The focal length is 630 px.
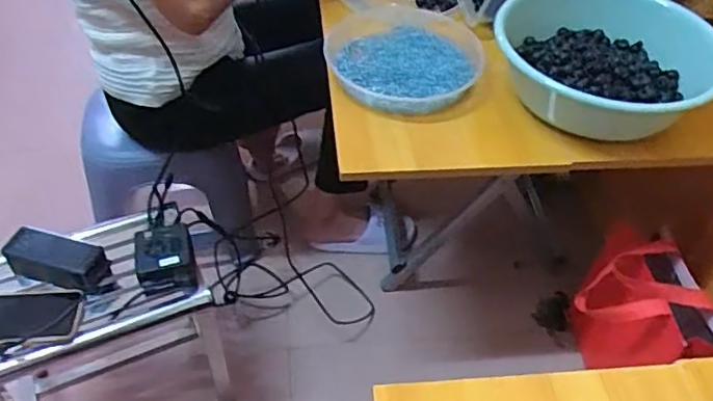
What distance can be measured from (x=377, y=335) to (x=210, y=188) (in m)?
0.41

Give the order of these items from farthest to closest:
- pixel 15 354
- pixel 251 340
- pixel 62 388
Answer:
pixel 251 340 > pixel 62 388 > pixel 15 354

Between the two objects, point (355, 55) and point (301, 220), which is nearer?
point (355, 55)

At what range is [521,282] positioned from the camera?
4.277 feet

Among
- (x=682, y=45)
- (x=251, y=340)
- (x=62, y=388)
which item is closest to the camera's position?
(x=682, y=45)

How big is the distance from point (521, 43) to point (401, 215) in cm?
52.7

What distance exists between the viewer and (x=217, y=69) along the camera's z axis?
3.213 feet

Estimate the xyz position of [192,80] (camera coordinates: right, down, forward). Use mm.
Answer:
(-249, -183, 963)

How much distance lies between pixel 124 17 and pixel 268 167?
0.59 meters

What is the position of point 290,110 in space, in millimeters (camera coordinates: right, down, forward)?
(-106, -145, 1019)

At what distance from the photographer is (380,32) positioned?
0.97 meters

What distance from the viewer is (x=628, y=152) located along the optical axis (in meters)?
0.81

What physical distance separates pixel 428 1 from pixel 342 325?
0.58m

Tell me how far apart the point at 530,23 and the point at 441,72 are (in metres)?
0.16

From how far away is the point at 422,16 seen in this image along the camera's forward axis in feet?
3.25

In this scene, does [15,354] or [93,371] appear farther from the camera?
[93,371]

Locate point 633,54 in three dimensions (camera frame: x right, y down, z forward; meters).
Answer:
(0.392, -0.207, 0.897)

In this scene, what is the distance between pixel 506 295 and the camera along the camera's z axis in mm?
1259

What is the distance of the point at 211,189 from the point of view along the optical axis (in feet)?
3.81

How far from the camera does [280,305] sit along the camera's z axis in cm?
119.4

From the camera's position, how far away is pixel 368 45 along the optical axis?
95.4 cm

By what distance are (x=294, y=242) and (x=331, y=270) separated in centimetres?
9.7

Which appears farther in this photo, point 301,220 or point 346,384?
point 301,220
